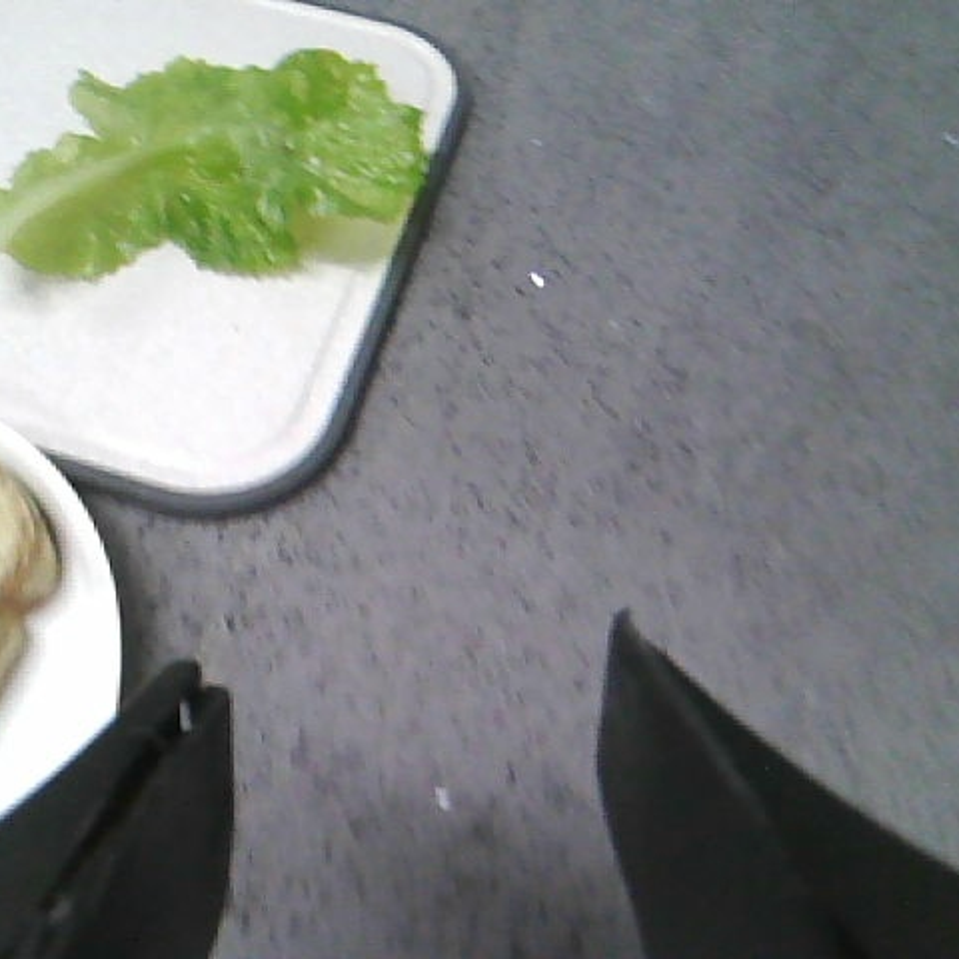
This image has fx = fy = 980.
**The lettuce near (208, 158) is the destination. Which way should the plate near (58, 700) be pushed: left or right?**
Right.

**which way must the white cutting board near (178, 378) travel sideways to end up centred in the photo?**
Right.

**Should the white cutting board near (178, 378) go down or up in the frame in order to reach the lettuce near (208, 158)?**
Up.

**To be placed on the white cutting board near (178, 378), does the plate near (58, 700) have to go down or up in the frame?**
Up.

